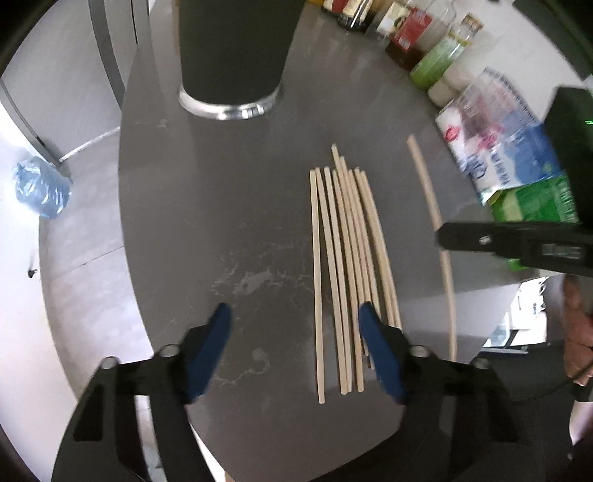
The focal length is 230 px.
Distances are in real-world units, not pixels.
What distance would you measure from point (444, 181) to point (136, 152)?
362 millimetres

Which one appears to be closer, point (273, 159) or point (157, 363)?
point (157, 363)

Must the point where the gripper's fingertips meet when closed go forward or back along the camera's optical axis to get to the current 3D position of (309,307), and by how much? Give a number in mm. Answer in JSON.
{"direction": "forward", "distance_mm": 41}

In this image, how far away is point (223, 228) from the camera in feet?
0.553

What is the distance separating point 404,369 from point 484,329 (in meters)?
0.272

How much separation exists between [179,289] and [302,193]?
0.126 m

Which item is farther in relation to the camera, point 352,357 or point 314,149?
point 314,149

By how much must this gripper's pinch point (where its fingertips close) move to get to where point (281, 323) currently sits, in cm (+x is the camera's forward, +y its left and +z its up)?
(3.3, 1.2, -2.1)

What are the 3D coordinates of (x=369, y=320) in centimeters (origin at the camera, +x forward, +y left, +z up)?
(10.7, -3.6, -3.6)

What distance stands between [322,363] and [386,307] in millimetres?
74

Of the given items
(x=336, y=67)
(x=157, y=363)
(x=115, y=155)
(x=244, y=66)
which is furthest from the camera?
(x=115, y=155)

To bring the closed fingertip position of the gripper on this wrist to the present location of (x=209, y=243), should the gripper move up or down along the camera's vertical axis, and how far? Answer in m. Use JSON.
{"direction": "up", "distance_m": 0.038}

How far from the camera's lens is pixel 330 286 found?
17.9 cm

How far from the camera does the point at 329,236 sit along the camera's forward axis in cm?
18.6

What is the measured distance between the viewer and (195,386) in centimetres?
6.6

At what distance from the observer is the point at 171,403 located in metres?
0.048

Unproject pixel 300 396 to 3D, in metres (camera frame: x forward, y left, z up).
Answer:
(0.153, -0.002, -0.117)

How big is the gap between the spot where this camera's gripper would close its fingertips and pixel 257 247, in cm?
6.2

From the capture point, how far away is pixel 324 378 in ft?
0.527

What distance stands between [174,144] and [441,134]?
0.378 meters

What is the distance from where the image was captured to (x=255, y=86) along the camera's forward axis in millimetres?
172

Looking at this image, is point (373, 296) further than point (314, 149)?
No

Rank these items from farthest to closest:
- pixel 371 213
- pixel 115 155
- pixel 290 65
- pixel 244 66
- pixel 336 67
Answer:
pixel 115 155 → pixel 336 67 → pixel 290 65 → pixel 371 213 → pixel 244 66

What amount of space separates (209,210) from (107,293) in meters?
1.118

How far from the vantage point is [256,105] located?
194 mm

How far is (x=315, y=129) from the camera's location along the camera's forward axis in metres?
0.214

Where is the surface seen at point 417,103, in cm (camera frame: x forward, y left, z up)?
(29.2, -20.3, 24.5)
